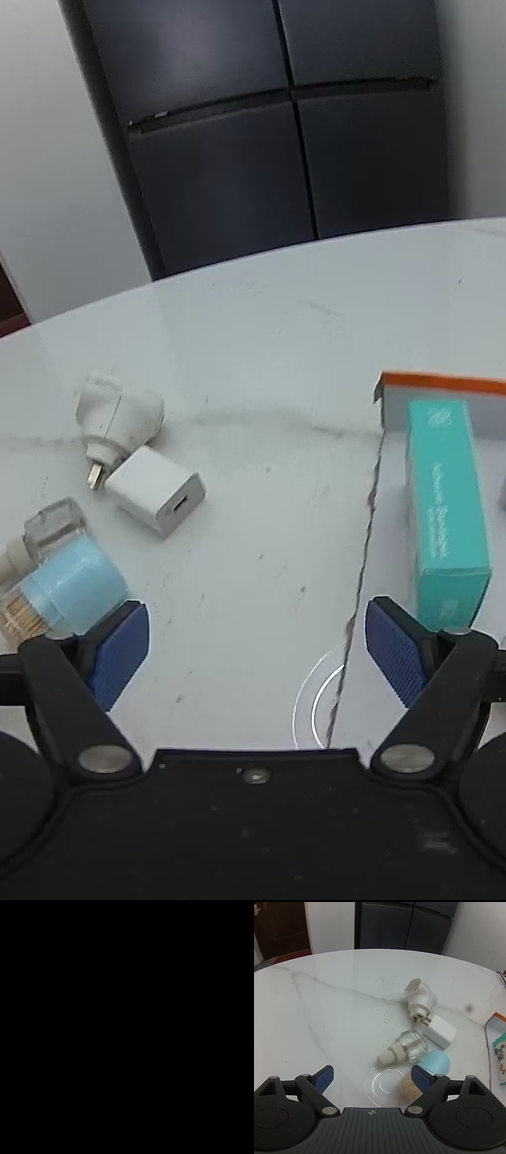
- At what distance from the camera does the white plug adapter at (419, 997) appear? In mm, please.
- ~239 millimetres
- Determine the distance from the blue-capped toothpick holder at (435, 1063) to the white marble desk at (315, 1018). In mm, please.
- ~209 millimetres
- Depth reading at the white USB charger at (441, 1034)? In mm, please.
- ~225 millimetres
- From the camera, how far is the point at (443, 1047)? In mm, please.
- ~236 millimetres
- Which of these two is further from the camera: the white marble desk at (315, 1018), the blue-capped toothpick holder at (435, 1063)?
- the white marble desk
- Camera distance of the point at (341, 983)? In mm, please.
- ~300 millimetres
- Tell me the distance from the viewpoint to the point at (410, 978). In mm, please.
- ~338 millimetres
